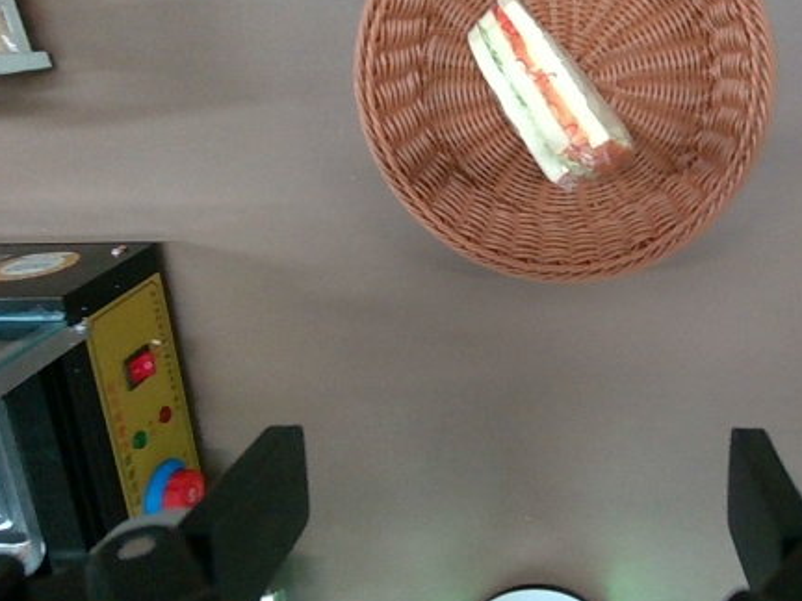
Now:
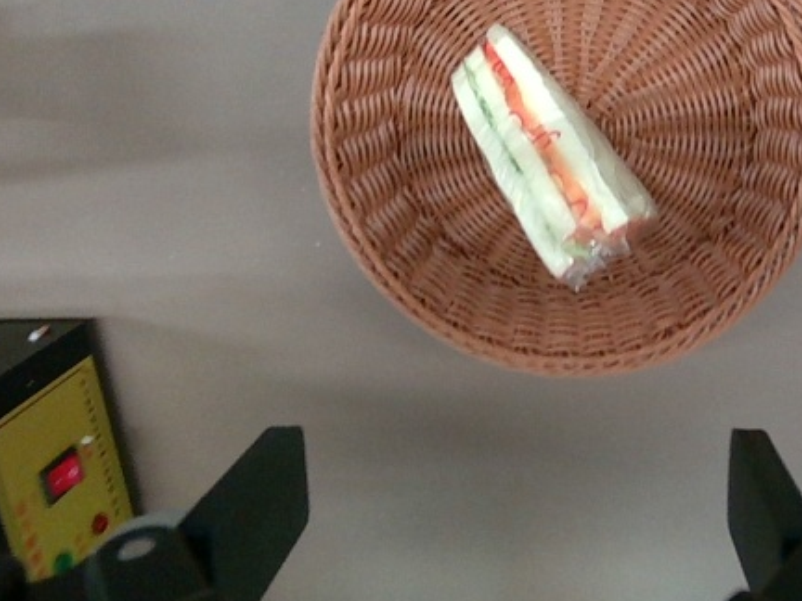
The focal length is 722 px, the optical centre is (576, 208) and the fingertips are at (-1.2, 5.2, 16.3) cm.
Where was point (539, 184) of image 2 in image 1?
[539, 113]
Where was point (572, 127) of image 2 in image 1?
[566, 70]
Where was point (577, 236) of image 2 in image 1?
[570, 150]
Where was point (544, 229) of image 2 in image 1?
[543, 146]
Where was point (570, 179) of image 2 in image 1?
[564, 108]
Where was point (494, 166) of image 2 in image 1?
[503, 101]
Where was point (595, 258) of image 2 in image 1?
[584, 167]
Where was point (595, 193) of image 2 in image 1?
[583, 118]
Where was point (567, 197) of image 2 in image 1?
[561, 122]
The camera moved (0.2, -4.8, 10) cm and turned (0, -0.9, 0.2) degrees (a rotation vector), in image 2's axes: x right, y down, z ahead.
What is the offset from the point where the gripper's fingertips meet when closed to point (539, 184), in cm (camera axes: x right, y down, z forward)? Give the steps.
Match in image 1: (539, 113)
Lens distortion: small
Corrected for the turn = (539, 113) rotated by (0, 0.9, -0.2) degrees = (550, 113)
Disparity in y = 113 - 184 = -71 px
Pixels from centre = 113 - 208 = -95 px
Depth = (focal length × move down - pixels from centre × move ahead) / disparity = (722 × (-4.8) - (-95) × 10) / (-71) = (-3465.6 - (-950)) / (-71) = -2515.6 / (-71) = 35.4 cm
Right of the camera = (x - centre x) × depth / focal length = (539 - 576) × 35.4 / 722 = -1.8 cm
Down from the camera = (y - centre y) × depth / focal length = (184 - 208) × 35.4 / 722 = -1.2 cm
Offset = (right, down, depth) - fingertips = (-1.8, -1.2, 35.4) - (-1.2, 5.2, 16.3) = (-0.6, -6.4, 19.1) cm
Between the fingers? no
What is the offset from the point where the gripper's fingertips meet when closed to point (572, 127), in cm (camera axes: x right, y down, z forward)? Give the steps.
Match in image 1: (566, 70)
Lens distortion: small
Corrected for the turn = (566, 70) rotated by (0, 0.9, -0.2) degrees = (577, 70)
Disparity in y = 70 - 127 = -57 px
Pixels from centre = 70 - 208 = -138 px
Depth = (focal length × move down - pixels from centre × move ahead) / disparity = (722 × (-4.8) - (-138) × 10) / (-57) = (-3465.6 - (-1380)) / (-57) = -2085.6 / (-57) = 36.6 cm
Right of the camera = (x - centre x) × depth / focal length = (572 - 576) × 36.6 / 722 = -0.2 cm
Down from the camera = (y - centre y) × depth / focal length = (127 - 208) × 36.6 / 722 = -4.1 cm
Offset = (right, down, depth) - fingertips = (-0.2, -4.1, 36.6) - (-1.2, 5.2, 16.3) = (1.0, -9.3, 20.3) cm
Between the fingers? no
